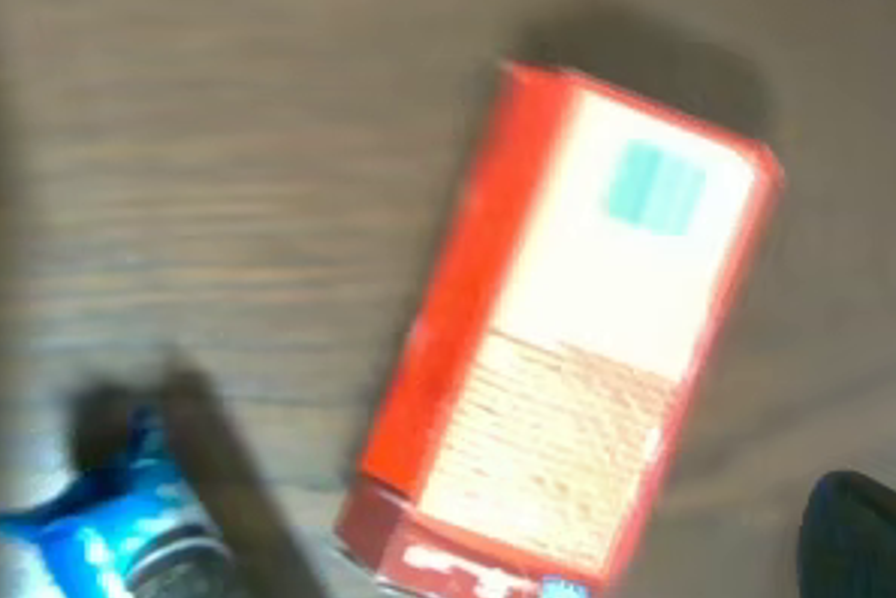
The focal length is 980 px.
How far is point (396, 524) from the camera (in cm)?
25.2
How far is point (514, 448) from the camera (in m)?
0.25
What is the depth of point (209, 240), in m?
0.29
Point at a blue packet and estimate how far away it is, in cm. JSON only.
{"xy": [128, 542], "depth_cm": 25.3}
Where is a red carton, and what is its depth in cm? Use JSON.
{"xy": [616, 197], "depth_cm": 25.1}
